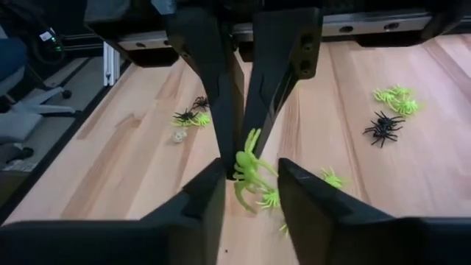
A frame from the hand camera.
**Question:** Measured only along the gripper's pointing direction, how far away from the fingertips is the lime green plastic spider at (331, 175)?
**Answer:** 11.5 cm

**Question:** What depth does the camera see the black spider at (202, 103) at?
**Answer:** 34.8 cm

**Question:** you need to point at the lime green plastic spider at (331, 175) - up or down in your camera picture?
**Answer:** Down

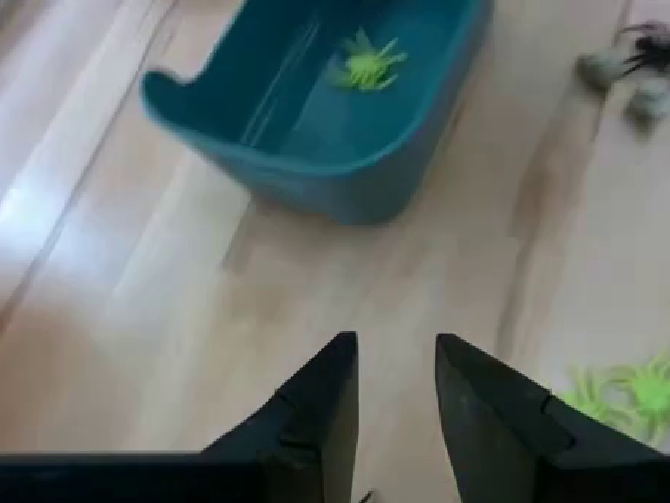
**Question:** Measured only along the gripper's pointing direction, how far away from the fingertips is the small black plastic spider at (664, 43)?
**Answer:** 12.0 cm

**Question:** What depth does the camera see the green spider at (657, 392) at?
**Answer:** 15.5 cm

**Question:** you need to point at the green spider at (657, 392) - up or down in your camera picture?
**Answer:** Down

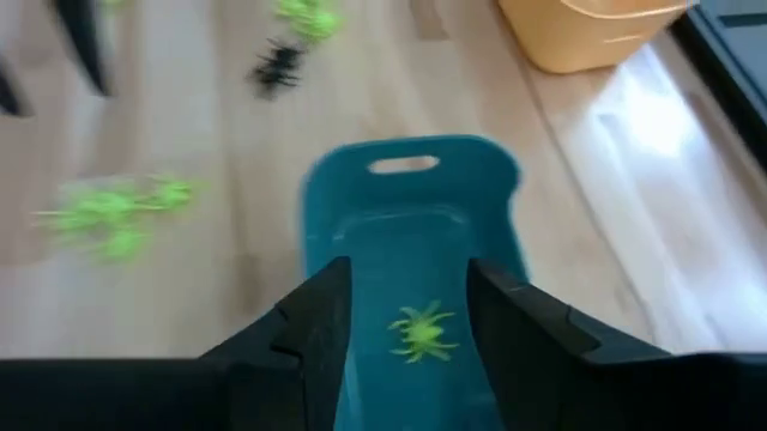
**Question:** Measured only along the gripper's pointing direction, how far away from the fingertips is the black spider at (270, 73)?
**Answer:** 18.7 cm

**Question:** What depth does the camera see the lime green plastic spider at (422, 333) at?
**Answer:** 20.1 cm

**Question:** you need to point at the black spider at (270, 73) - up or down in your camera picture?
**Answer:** Up

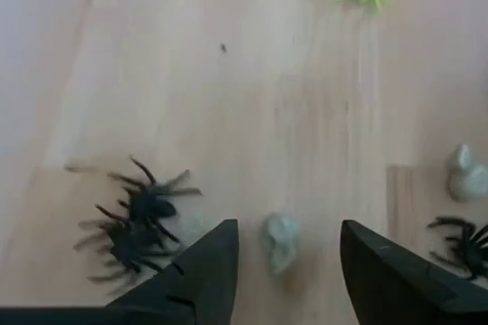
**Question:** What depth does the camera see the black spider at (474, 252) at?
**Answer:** 11.4 cm

